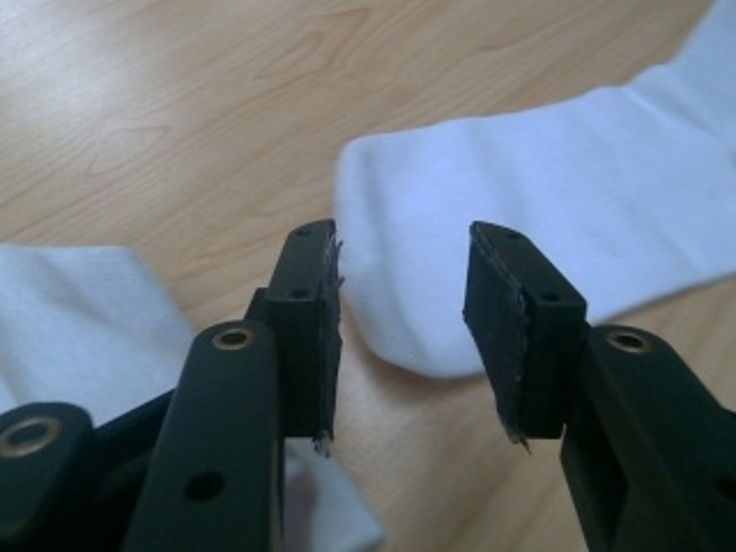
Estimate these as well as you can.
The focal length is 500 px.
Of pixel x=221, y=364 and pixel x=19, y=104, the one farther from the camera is pixel x=19, y=104.
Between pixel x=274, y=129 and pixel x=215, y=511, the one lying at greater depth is pixel x=274, y=129.
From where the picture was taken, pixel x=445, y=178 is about 16.9 cm away.
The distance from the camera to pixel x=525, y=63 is 20.0 cm.
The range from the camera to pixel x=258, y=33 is 20.1 cm.
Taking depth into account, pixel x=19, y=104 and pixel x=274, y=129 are 9.2 cm apart.
